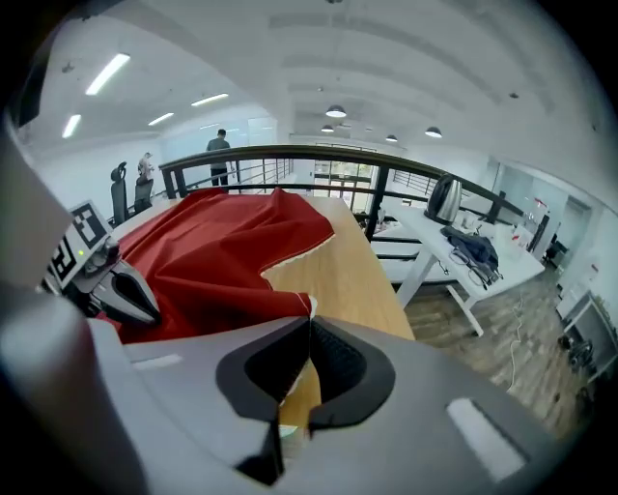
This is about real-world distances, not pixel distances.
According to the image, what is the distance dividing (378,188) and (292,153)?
22.48 inches

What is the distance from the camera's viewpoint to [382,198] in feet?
2.91

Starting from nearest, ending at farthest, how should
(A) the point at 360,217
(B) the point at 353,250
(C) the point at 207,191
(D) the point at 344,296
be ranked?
(D) the point at 344,296 < (B) the point at 353,250 < (C) the point at 207,191 < (A) the point at 360,217

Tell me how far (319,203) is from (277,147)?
431 mm

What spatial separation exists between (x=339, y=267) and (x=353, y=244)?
4.14 inches

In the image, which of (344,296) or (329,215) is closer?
(344,296)

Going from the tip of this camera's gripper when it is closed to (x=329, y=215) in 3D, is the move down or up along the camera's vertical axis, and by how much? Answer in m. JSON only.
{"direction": "up", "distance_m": 0.171}

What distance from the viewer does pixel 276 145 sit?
0.72 metres

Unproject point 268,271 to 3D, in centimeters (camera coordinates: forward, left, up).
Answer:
(27.0, 8.1, -4.7)

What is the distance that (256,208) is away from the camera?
0.57m

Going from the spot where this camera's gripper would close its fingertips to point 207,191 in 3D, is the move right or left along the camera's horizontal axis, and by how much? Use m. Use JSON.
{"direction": "left", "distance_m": 0.583}

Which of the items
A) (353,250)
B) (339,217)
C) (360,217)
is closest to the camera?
(353,250)

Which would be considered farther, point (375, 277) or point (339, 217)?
point (339, 217)

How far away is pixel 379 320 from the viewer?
194 millimetres

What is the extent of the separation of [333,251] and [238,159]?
840mm

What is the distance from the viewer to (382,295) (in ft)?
0.77

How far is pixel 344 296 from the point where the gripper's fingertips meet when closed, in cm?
14.5

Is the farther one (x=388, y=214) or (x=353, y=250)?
(x=388, y=214)

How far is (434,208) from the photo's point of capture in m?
0.52

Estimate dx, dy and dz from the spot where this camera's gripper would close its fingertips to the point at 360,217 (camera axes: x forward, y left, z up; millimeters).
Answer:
(939, -374, 272)

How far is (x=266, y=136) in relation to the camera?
13.793 ft

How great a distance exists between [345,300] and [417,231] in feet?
1.42

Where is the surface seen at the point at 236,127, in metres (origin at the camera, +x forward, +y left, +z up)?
(3.887, 2.607, 4.132)

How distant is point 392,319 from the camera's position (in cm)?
19.3

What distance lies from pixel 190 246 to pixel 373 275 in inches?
18.26

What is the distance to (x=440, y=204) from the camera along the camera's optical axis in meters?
0.50

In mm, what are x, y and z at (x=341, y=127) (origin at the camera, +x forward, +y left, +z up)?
(5113, -1270, 5055)
